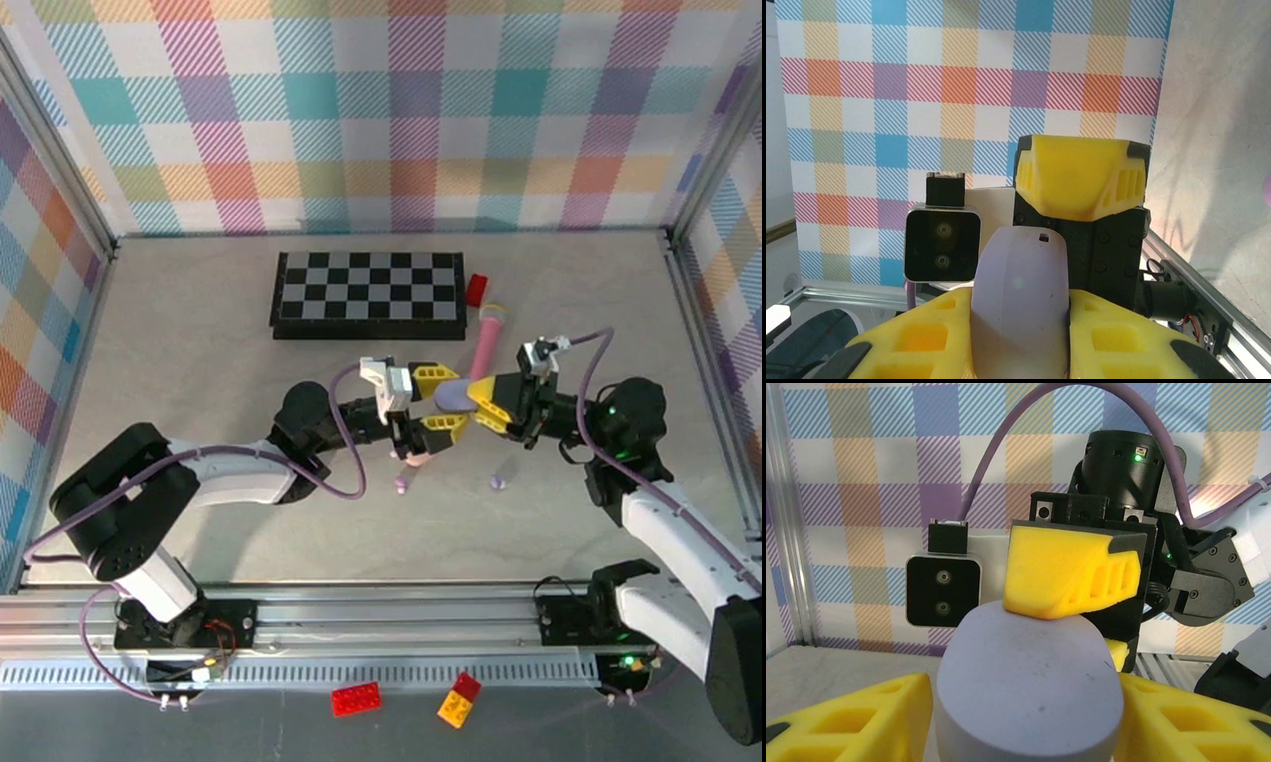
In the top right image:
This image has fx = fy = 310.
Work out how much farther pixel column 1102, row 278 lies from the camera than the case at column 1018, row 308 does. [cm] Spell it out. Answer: Eight centimetres.
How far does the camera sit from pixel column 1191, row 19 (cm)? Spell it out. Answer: Fifty-six centimetres.
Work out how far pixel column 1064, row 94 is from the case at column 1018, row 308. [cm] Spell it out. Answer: Seventy-three centimetres.
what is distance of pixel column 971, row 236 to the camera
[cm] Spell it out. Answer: Seventeen centimetres.
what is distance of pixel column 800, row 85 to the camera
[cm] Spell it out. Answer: Eighty centimetres.
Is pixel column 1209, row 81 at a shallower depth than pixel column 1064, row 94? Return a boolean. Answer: True
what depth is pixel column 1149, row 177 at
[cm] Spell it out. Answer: Seventy-one centimetres.
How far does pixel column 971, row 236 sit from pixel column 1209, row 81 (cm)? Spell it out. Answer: Fifty centimetres.
